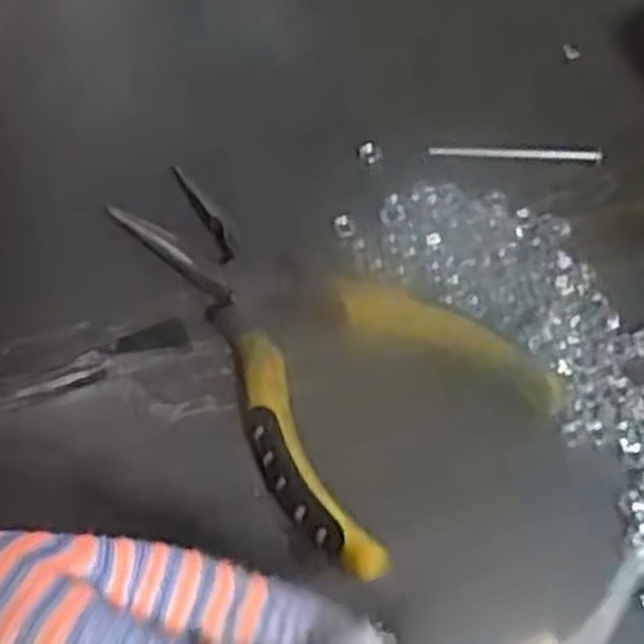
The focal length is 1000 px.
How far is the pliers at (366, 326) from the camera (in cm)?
31.6
